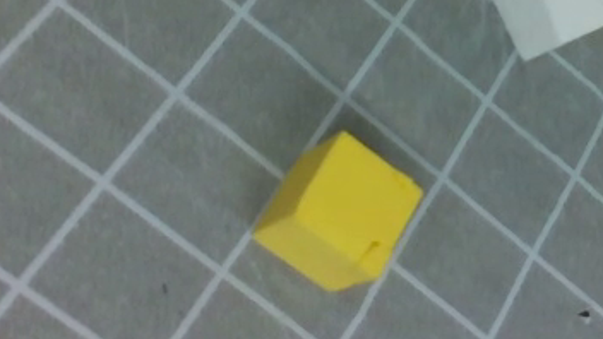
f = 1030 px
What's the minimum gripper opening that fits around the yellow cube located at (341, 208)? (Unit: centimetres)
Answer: roughly 4.5 centimetres
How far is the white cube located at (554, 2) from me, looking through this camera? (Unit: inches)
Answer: roughly 16.0 inches
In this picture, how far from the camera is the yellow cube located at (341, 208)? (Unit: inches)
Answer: roughly 12.9 inches
